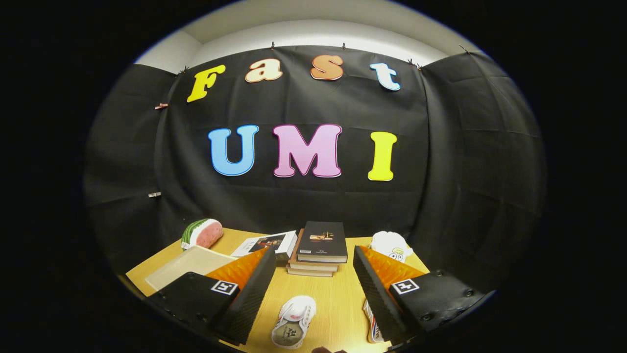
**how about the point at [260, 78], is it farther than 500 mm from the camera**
Yes.

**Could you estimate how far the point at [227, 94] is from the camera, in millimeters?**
It's 710 mm away.

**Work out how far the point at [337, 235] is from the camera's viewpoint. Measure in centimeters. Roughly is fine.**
60 cm, roughly.

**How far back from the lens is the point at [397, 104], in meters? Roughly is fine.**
Looks like 0.78 m.

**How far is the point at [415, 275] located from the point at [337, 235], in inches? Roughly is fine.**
Around 21 in, point to point.

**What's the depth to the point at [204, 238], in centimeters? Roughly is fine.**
Close to 55 cm.

